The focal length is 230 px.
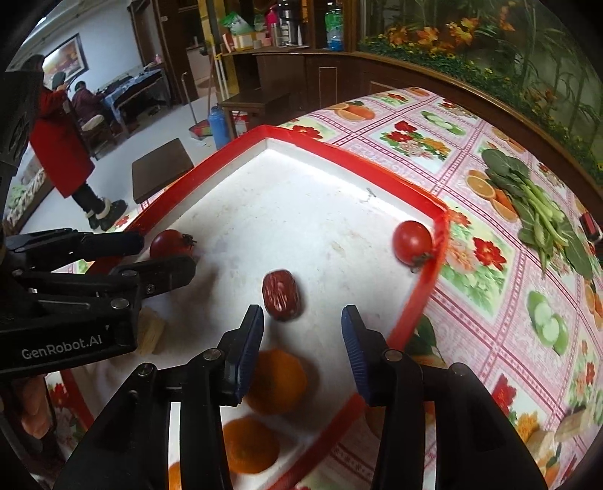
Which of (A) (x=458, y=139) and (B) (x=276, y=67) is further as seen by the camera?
(B) (x=276, y=67)

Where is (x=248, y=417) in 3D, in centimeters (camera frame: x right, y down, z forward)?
(-2.7, 8.8, 9.7)

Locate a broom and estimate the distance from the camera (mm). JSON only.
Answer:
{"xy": [200, 128], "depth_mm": 1768}

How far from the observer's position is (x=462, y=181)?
211 mm

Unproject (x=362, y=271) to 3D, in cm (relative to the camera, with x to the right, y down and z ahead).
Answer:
(4.3, 1.4, 15.5)

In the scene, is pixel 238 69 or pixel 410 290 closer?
pixel 410 290

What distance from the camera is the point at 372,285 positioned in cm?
14.9

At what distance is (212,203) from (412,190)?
0.558ft

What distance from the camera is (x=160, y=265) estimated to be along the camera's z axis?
10.3 centimetres

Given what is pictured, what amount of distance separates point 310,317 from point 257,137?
0.18 m

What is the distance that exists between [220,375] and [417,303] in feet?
0.35

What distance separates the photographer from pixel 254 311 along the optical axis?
0.11 metres

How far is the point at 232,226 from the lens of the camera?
0.590ft

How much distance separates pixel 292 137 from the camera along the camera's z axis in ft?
0.68

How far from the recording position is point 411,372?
6.5cm

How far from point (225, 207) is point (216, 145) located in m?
1.73

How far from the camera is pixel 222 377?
69 millimetres

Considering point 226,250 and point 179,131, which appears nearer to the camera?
point 226,250
